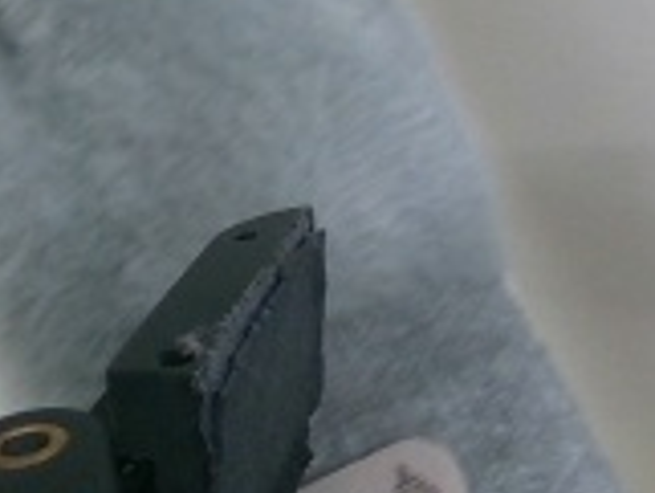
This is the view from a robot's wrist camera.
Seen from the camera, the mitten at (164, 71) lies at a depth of 6.1 inches.
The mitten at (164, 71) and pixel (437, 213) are 2.0 inches apart.
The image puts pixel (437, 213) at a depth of 6.1 inches.
